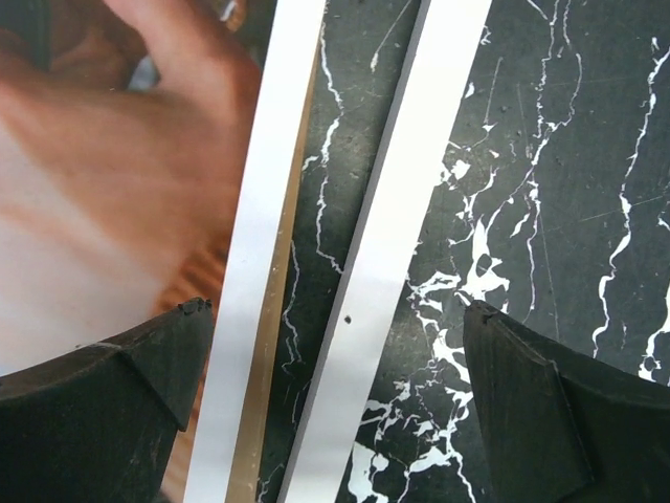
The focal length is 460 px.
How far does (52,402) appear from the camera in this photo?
2.84 inches

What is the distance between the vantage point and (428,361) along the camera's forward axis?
195mm

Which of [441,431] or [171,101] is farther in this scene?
[441,431]

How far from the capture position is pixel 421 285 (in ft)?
0.618

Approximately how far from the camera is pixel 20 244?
0.547 ft

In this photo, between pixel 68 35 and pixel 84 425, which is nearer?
pixel 84 425

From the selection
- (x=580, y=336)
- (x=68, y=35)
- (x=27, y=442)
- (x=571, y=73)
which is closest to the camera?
(x=27, y=442)

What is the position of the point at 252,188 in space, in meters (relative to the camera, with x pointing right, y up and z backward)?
(-0.030, 0.023, -0.170)

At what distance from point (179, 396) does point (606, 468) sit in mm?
101

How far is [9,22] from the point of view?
154 millimetres

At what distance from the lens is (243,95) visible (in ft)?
0.537

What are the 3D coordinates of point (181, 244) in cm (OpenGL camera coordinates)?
(-5.7, 0.2, -17.1)

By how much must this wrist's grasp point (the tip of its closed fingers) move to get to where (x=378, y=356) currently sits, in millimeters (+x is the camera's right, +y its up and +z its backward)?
(17, -22, -26)

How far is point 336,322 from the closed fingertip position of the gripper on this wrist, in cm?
2.4

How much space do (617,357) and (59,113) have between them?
0.820 feet

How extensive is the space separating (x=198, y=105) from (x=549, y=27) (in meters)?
0.138

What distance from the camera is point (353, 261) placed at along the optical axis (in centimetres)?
16.9

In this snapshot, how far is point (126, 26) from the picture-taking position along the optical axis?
0.515ft

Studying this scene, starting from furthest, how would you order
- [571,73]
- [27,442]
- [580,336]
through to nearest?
1. [580,336]
2. [571,73]
3. [27,442]

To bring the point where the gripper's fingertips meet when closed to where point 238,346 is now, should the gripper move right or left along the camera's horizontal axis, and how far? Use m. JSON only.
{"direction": "left", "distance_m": 0.038}

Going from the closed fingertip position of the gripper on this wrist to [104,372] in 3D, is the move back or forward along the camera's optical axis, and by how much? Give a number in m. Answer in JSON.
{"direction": "back", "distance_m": 0.062}

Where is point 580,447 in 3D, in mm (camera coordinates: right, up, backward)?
(40, -32, -70)

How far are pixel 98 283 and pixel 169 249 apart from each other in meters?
0.029

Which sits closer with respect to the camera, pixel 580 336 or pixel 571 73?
pixel 571 73

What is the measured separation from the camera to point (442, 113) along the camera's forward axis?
159 mm

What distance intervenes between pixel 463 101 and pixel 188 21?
0.342 feet

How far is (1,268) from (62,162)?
45 mm
